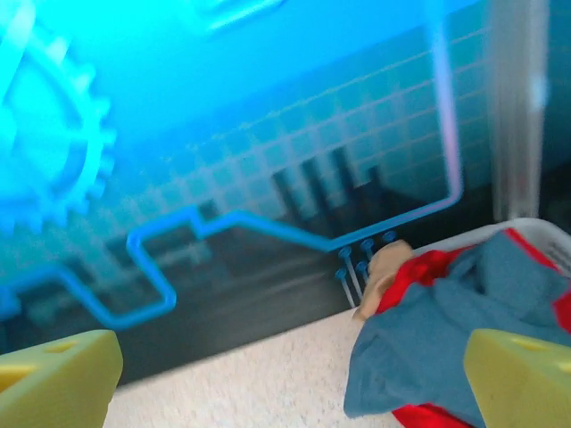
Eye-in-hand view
The camera is separated from the spot at pixel (507, 252) by 37.2 centimetres.
The depth of the spot at pixel (530, 48) is 38.1 centimetres.
The spot at pixel (153, 411) is at a depth of 58.9 centimetres.
Taking depth into account, the tan shirt @ (383, 268) and the spot at pixel (277, 65) are 28.7 centimetres apart.
From the viewpoint of this photo, the tan shirt @ (383, 268) is 46.4 centimetres away.
